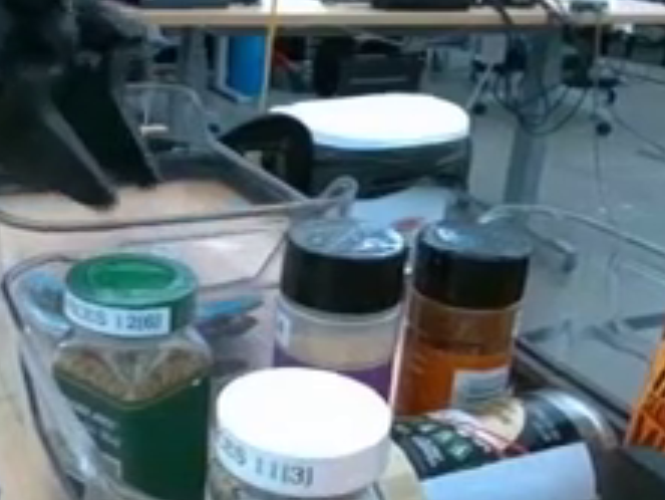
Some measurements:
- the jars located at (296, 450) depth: 230 mm
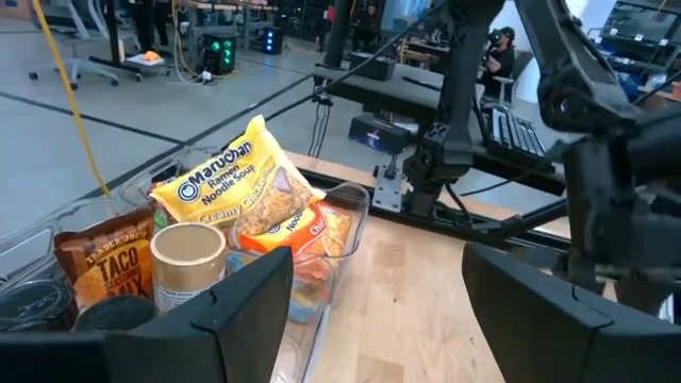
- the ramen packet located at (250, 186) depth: 373 mm
